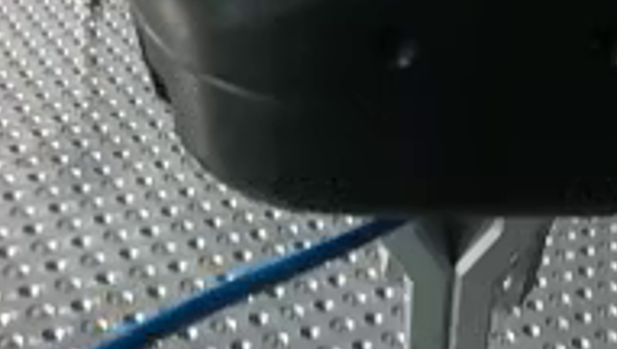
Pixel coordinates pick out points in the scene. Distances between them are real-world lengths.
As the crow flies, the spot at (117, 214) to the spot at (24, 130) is 0.088 m.
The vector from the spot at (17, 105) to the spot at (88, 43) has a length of 0.100 m.
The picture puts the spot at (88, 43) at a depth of 0.591 m.
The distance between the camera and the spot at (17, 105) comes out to 0.500 m.
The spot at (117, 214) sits 0.416 m from the camera.
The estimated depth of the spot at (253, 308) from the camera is 0.365 m.
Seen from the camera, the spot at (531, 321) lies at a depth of 0.382 m.
